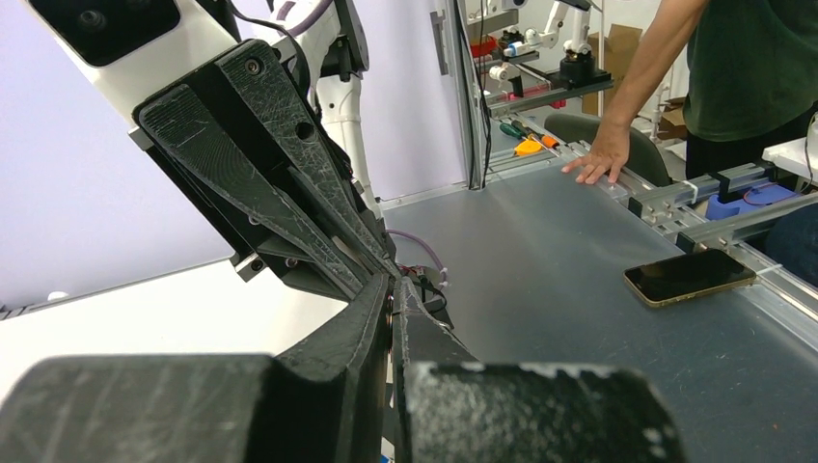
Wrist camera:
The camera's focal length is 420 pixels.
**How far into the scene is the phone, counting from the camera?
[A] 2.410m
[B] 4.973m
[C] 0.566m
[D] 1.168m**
C

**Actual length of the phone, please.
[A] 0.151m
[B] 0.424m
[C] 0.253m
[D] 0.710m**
A

